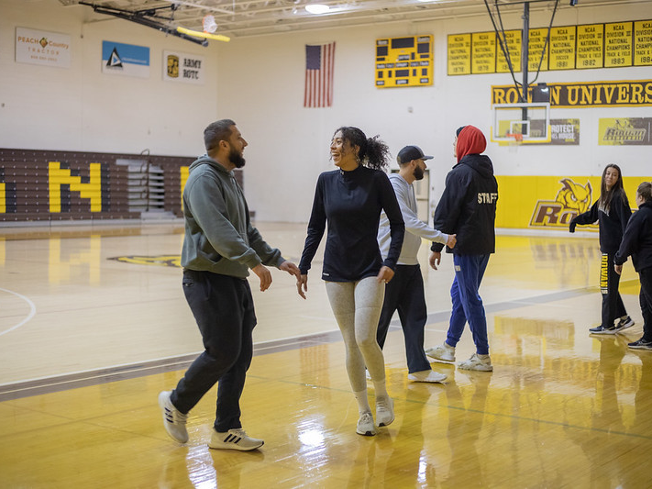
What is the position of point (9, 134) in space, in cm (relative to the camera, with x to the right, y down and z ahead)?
(-1067, -371, 2693)

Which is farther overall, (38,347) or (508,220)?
(508,220)

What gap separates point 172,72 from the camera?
1252 inches

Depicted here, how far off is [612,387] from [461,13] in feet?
75.9

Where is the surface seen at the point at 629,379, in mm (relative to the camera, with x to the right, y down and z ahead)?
(2456, 1091, 6418)

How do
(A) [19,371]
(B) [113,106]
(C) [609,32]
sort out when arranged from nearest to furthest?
(A) [19,371]
(C) [609,32]
(B) [113,106]

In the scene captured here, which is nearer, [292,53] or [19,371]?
[19,371]

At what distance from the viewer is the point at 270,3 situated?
28.7 m

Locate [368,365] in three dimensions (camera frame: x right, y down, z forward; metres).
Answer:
(0.26, 0.76, 4.97)

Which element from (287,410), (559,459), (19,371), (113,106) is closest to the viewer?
(559,459)

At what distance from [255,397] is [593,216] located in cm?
486

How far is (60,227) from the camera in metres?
26.9

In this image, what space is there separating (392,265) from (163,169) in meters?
26.9

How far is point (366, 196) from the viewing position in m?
4.85

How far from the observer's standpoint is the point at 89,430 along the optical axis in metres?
4.81

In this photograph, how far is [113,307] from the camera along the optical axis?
9850 mm

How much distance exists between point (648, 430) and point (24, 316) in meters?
6.85

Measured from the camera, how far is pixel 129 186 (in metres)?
30.0

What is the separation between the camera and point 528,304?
1060cm

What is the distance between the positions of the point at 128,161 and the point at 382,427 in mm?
26364

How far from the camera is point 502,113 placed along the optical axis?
24597 millimetres

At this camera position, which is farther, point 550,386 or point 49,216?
point 49,216

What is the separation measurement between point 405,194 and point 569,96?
21227 mm
